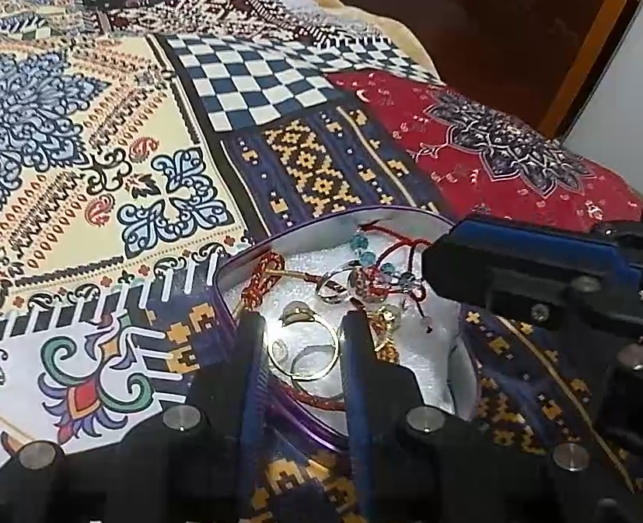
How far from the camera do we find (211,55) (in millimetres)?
278

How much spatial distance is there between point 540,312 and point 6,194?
0.726 feet

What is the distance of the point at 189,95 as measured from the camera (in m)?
0.249

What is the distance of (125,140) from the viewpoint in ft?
0.728

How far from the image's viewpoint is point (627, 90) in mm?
931

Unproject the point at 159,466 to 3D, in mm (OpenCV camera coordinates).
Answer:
(-25, 33, 69)

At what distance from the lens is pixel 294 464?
15.7cm

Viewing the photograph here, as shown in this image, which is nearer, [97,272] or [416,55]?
[97,272]

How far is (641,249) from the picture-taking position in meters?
0.116

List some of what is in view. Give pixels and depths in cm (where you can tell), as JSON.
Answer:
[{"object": "purple-rimmed round tin", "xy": [450, 391], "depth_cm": 15.4}, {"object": "gold ring", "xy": [305, 347]}]

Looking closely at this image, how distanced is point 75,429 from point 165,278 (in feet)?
0.243

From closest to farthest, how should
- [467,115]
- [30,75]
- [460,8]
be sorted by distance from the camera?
[30,75] < [467,115] < [460,8]

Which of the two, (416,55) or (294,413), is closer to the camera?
(294,413)

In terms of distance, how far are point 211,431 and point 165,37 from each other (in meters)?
0.291

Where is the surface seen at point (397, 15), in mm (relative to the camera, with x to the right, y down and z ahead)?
(312, -969, 1712)

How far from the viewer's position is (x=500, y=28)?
1.741 m

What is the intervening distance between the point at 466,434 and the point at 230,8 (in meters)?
0.538

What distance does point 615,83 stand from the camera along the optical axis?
37.46 inches
